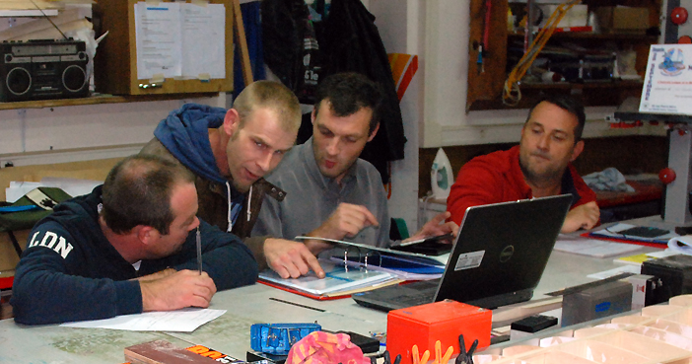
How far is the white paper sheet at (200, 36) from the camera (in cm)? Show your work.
Opposite edges: (199, 5), (199, 79)
True size ≈ 38.0 cm
Apparent size = 79 - 5 = 74 px
Focal length ≈ 740 px
Depth = focal length × true size / apparent size = 740 × 38.0 / 74 = 380.0 cm
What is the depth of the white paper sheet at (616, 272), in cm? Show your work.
Opposite edges: (586, 275), (640, 268)
True size ≈ 16.6 cm
Apparent size = √((640 - 586)² + (275 - 268)²) = 54 px
Depth = focal length × true size / apparent size = 740 × 16.6 / 54 = 227.5 cm
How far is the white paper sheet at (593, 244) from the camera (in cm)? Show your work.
Opposite edges: (557, 237), (641, 249)
True size ≈ 29.8 cm
Apparent size = √((641 - 557)² + (249 - 237)²) = 85 px
Depth = focal length × true size / apparent size = 740 × 29.8 / 85 = 259.4 cm
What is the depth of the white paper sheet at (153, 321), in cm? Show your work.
Opposite edges: (64, 323), (206, 323)
True size ≈ 32.7 cm
Apparent size = 206 - 64 = 142 px
Depth = focal length × true size / apparent size = 740 × 32.7 / 142 = 170.4 cm
